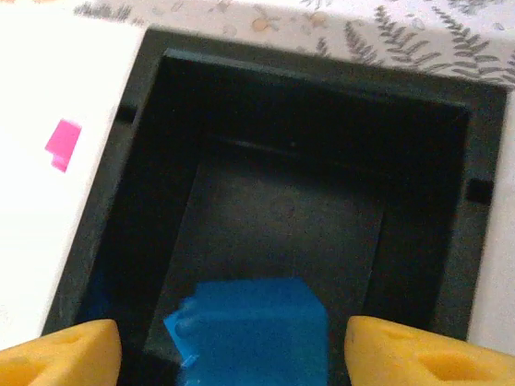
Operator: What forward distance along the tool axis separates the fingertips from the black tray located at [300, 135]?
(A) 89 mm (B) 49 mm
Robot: (A) 89 mm
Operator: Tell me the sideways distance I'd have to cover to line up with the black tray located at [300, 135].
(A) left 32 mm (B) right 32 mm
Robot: (B) right 32 mm
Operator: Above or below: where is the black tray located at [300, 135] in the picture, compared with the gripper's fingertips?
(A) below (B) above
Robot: (B) above
